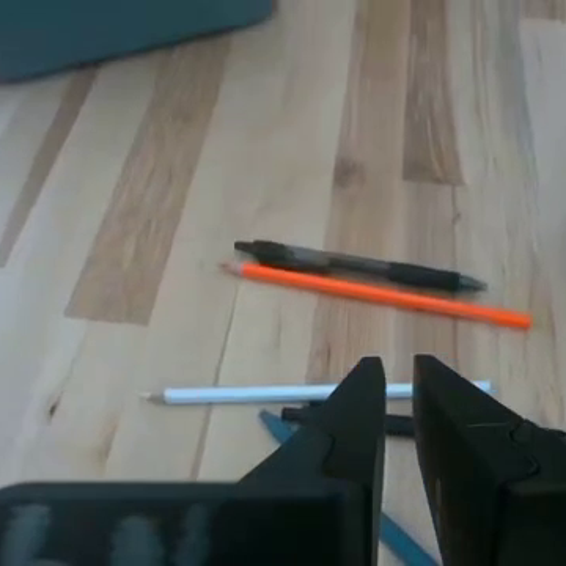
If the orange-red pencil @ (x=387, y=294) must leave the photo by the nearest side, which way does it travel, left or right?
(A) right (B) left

A

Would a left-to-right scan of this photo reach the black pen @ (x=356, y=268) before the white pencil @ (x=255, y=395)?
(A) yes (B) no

B

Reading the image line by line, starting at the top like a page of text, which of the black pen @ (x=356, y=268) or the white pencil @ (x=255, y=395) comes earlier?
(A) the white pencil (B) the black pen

B

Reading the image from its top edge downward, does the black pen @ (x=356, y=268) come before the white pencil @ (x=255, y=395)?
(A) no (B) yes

B

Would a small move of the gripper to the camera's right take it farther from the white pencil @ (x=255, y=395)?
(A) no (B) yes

B

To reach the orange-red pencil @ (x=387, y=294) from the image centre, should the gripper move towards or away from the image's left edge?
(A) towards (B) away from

B

